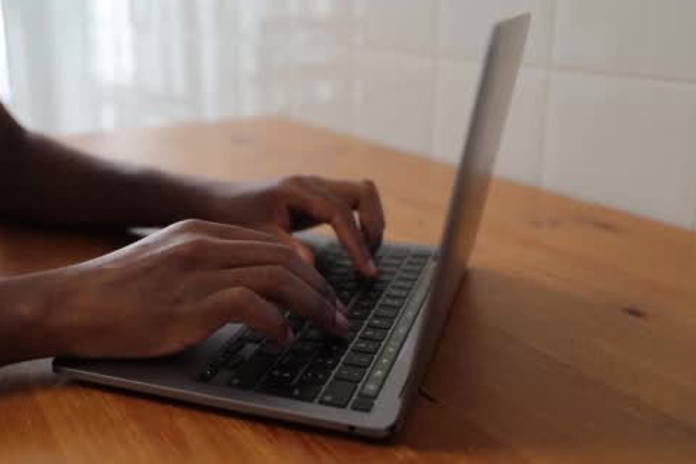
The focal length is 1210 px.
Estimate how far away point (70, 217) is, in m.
0.910
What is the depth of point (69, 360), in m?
0.648
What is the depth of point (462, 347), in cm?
69.1
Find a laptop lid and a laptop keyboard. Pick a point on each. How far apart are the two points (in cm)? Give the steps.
Laptop lid: at (471, 183), depth: about 61.6 cm
Laptop keyboard: at (326, 352), depth: about 65.1 cm
Offset in the image plane: about 11.6 cm
Depth offset = 65.1 - 61.6 = 3.5 cm
Distance = sqrt(offset in the image plane^2 + depth offset^2) = sqrt(11.6^2 + 3.5^2) = 12.1 cm
